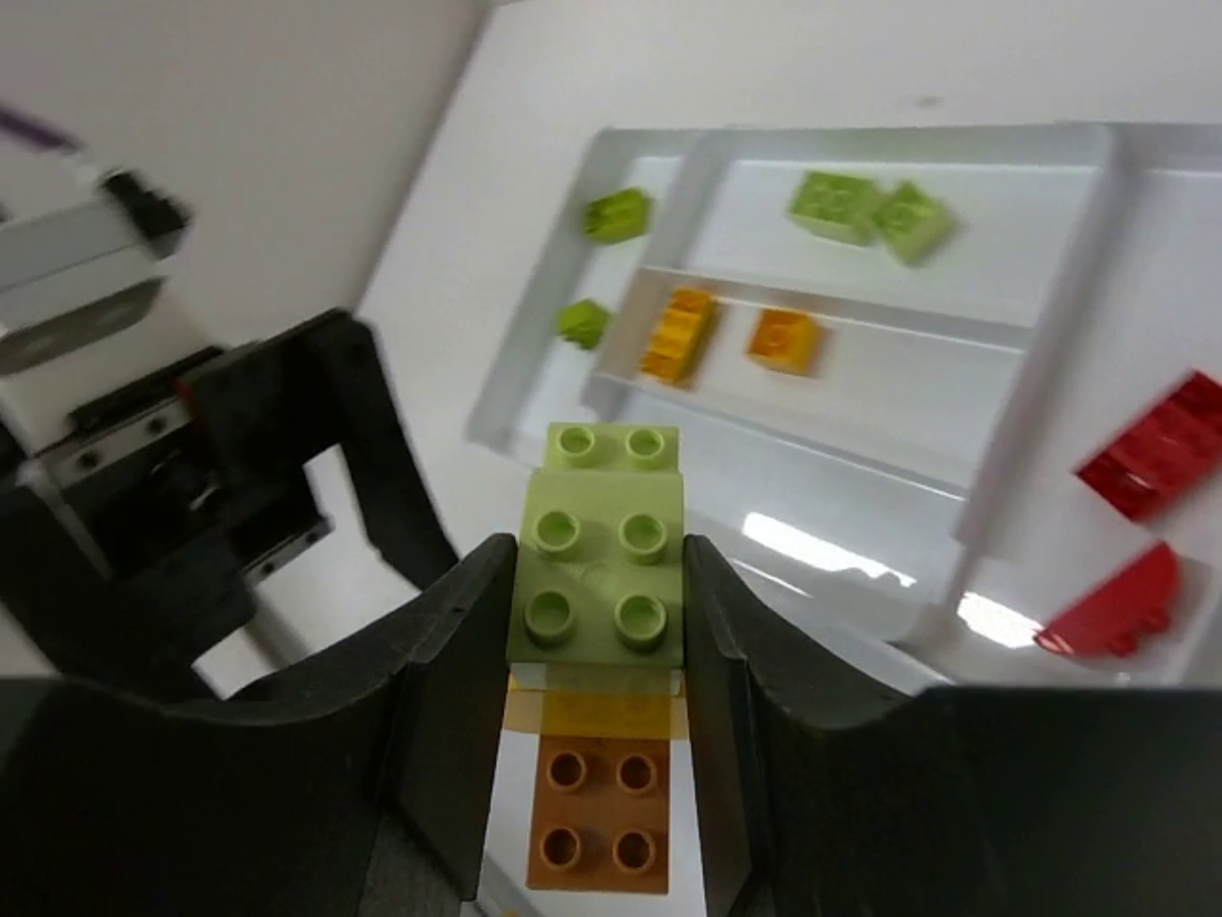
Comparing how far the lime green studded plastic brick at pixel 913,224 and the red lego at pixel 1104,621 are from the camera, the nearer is the red lego.
